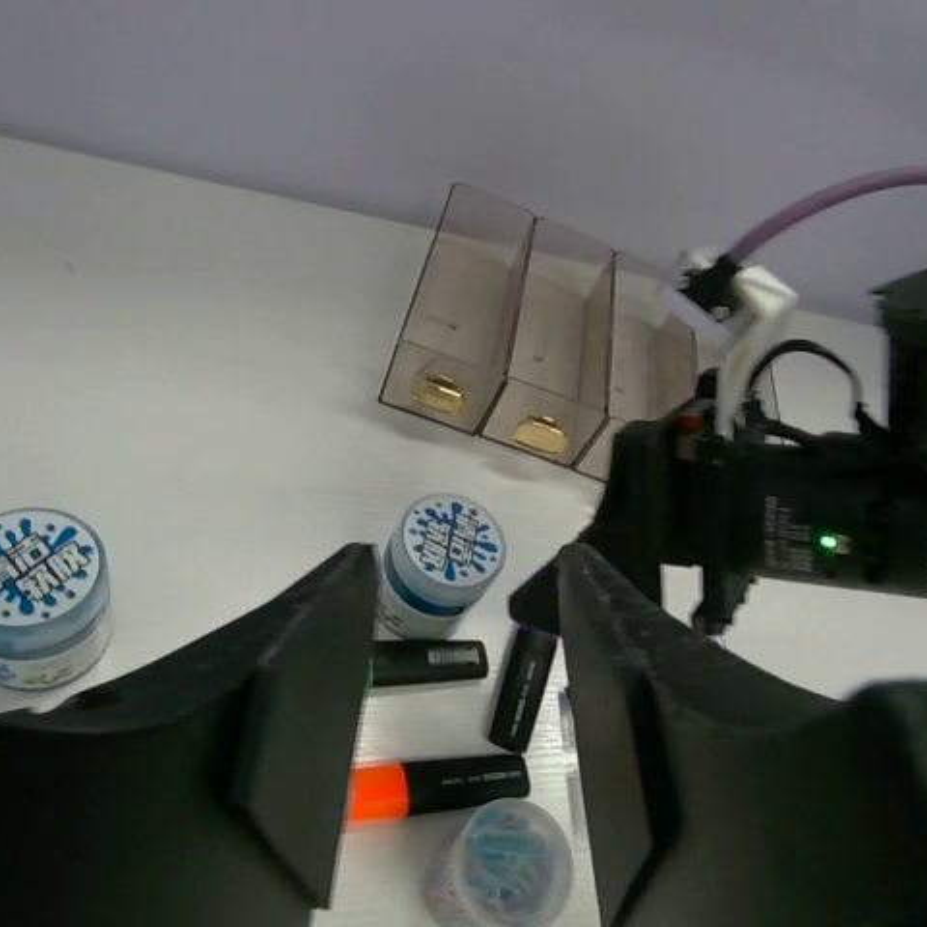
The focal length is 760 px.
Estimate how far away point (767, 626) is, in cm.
56.3
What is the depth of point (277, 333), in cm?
56.1
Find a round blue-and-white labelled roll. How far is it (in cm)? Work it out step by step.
Pixel: (29, 570)
Opposite edges: (28, 508), (28, 688)
Span in pixels = 688 - 508 = 180 px
True span ≈ 8.6 cm
Distance from the camera = focal length * true span / span in pixels = 760 * 8.6 / 180 = 36.3 cm
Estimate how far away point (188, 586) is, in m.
0.42
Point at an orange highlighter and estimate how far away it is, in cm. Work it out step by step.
Pixel: (423, 786)
Opposite edges: (436, 759), (440, 809)
Span in pixels = sqrt((440 - 436)^2 + (809 - 759)^2) = 50 px
True span ≈ 2.5 cm
Distance from the camera = focal length * true span / span in pixels = 760 * 2.5 / 50 = 38.0 cm
